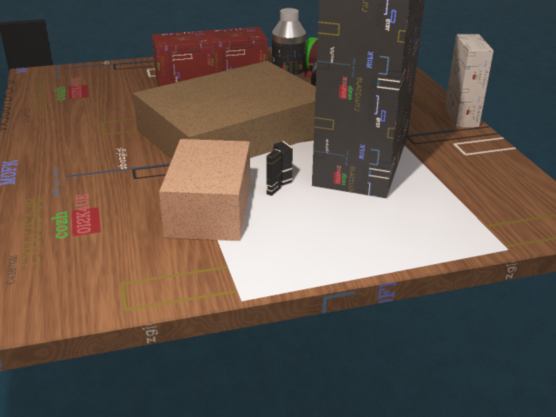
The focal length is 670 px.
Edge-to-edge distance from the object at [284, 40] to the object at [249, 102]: 56mm
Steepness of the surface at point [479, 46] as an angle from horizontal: 2 degrees
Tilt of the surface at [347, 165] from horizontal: 90 degrees
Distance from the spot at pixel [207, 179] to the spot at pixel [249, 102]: 221mm
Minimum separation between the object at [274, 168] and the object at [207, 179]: 22mm
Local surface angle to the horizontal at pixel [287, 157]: 90 degrees
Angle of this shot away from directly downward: 57 degrees
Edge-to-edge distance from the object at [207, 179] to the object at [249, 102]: 14mm
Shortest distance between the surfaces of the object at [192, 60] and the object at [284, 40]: 10mm
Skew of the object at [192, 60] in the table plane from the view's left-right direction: 14 degrees
